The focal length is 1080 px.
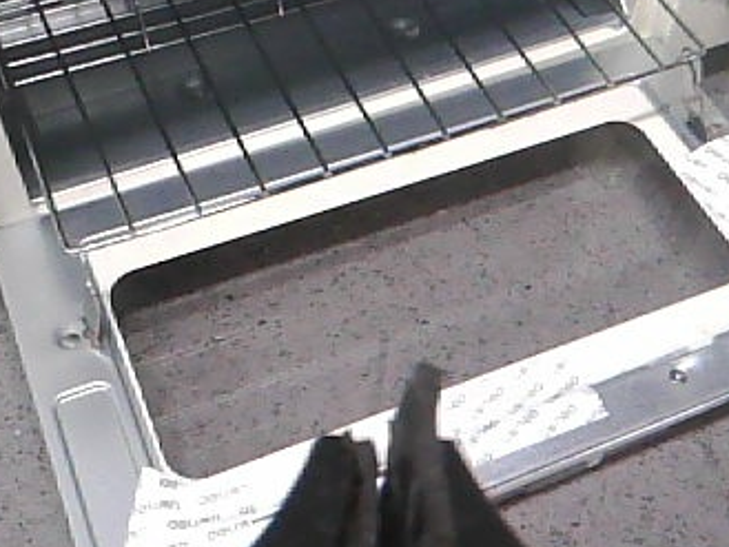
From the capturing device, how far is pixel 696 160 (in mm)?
425

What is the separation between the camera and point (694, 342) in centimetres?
37.6

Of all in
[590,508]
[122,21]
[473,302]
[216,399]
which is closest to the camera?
[590,508]

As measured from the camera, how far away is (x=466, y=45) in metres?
0.466

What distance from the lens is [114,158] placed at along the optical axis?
42.5 centimetres

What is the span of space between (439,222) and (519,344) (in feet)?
0.221

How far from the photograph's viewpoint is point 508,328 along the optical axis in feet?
1.384

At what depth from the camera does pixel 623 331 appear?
380 millimetres

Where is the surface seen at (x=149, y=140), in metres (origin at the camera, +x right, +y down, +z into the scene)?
(-0.085, -0.053, 0.434)

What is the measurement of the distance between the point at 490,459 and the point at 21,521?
160mm

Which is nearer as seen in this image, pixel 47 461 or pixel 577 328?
pixel 47 461

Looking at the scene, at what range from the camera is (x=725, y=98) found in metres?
0.501

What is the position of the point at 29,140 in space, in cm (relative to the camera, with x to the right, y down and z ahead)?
(-12.9, -5.1, 42.4)

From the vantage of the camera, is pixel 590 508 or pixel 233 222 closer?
pixel 590 508

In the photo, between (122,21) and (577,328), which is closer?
(577,328)

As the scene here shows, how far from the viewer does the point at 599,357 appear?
373 millimetres

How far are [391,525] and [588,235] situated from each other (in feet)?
1.145

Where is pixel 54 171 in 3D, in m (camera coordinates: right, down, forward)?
(-0.117, -0.039, 0.417)

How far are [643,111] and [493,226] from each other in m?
0.077

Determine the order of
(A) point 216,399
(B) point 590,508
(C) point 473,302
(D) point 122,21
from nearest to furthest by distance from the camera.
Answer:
(B) point 590,508, (A) point 216,399, (C) point 473,302, (D) point 122,21

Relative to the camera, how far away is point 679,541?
36.8 centimetres

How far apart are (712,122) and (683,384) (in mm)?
125

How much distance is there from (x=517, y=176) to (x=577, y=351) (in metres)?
0.118
